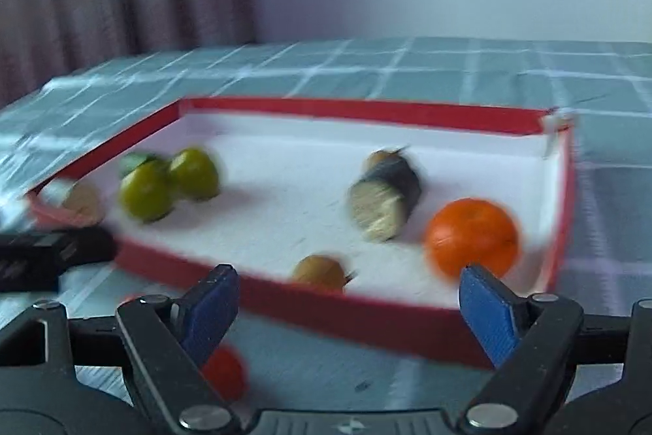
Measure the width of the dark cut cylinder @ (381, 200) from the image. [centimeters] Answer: about 4.2 cm
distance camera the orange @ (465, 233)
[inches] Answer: about 8.2 in
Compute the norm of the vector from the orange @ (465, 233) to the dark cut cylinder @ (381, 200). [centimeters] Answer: about 5.6 cm
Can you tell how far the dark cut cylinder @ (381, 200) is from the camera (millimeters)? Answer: about 252 mm
